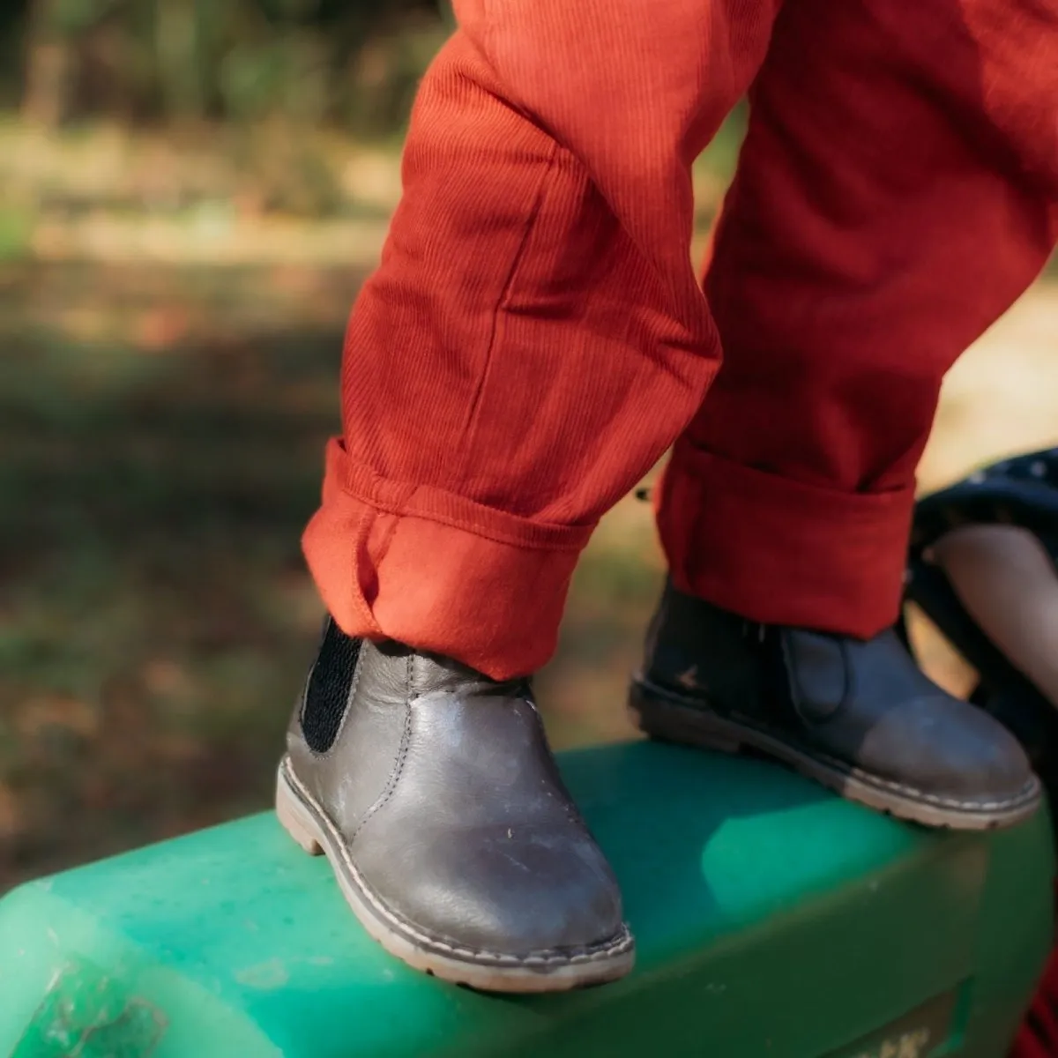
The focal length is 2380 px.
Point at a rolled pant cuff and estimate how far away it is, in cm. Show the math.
Pixel: (439, 569)
Opposite edges: (310, 520), (560, 615)
Size in pixels = √((560 − 310)² + (615 − 520)²) = 267 px
Physical size ≈ 8.5 cm
Depth = focal length × physical size ÷ size in pixels = 2380 × 8.5 ÷ 267 = 75.8 cm
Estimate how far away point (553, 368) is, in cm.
74.4
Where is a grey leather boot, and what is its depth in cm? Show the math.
Pixel: (830, 715)
Opposite edges: (646, 645), (1040, 794)
Size in pixels = √((1040 − 646)² + (794 − 645)²) = 421 px
Physical size ≈ 15.8 cm
Depth = focal length × physical size ÷ size in pixels = 2380 × 15.8 ÷ 421 = 89.3 cm
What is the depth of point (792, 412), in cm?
85.5
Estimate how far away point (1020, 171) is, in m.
0.84
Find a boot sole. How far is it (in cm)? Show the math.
Pixel: (822, 769)
Opposite edges: (629, 705), (1022, 820)
Size in pixels = √((1022 − 629)² + (820 − 705)²) = 409 px
Physical size ≈ 15.6 cm
Depth = focal length × physical size ÷ size in pixels = 2380 × 15.6 ÷ 409 = 90.8 cm
